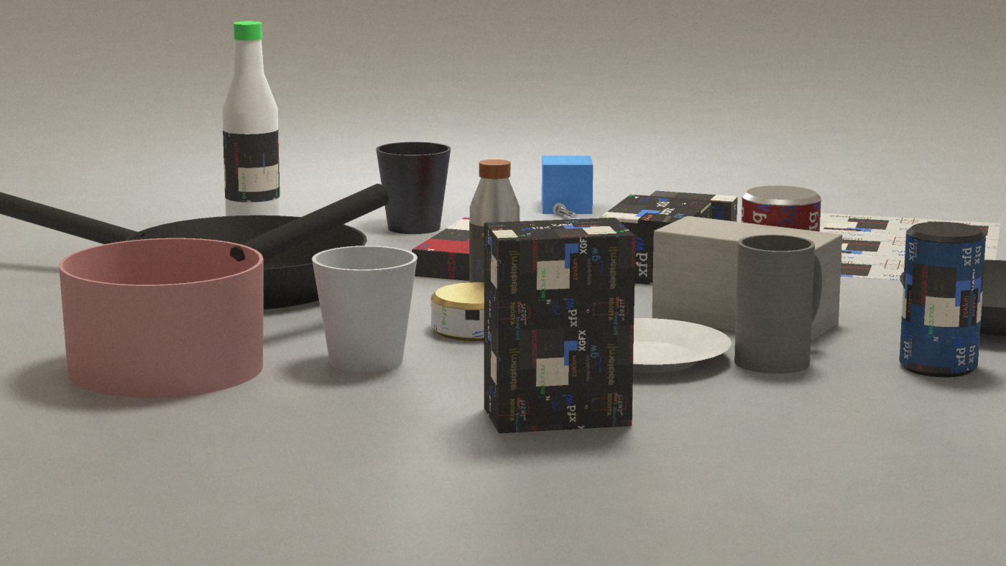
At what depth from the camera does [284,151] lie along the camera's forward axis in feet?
8.921

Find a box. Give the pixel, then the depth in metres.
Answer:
[558,324], 1.563 metres

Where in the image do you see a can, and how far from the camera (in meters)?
(942, 299), 1.704 meters

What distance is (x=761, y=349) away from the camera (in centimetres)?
173.1

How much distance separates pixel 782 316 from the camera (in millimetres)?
1721

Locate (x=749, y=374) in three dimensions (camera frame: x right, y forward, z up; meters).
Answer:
(0.210, 1.731, -0.078)

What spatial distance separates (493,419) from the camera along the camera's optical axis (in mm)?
1595

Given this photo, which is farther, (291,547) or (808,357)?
(808,357)

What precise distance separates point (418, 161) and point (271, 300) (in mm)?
346

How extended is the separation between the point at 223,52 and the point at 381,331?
202.0 centimetres

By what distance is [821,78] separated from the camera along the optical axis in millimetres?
3367

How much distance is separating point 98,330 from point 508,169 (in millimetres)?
439

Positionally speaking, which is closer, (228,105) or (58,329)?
(58,329)

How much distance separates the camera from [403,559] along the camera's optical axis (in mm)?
1326

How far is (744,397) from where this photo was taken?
5.471 ft

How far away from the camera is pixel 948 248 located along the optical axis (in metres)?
1.693

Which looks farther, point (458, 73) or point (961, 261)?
point (458, 73)

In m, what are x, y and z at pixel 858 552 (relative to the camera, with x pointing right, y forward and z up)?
(0.233, 1.340, -0.177)

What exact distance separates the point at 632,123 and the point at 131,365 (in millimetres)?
1409
